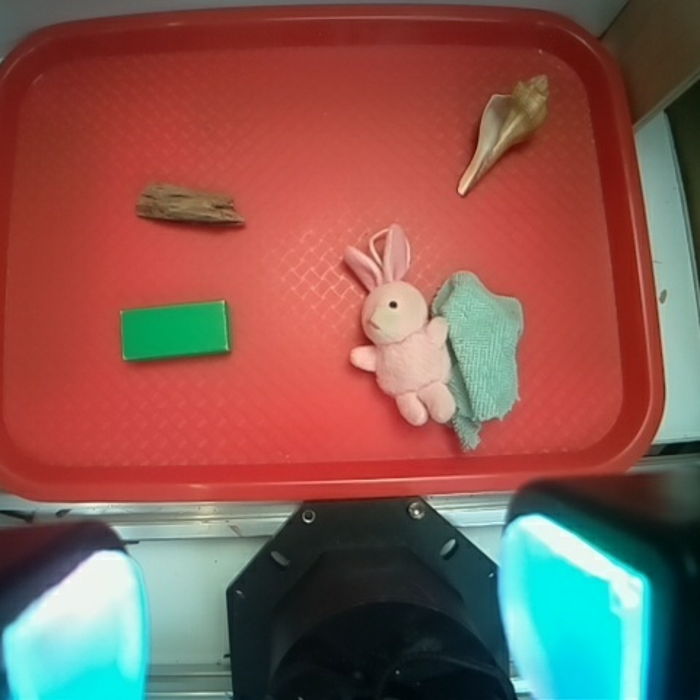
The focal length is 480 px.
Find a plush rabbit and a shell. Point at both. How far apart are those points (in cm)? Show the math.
Plush rabbit: at (397, 337), depth ≈ 27.0 cm
Shell: at (502, 133), depth ≈ 29.7 cm
Offset in the image plane ≈ 14.8 cm
Depth offset = 29.7 - 27.0 = 2.7 cm
Straight-line distance = sqrt(offset in the image plane^2 + depth offset^2) = sqrt(14.8^2 + 2.7^2) = 15.0 cm
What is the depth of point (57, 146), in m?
0.303
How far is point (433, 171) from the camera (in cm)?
30.7
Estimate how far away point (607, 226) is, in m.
0.307
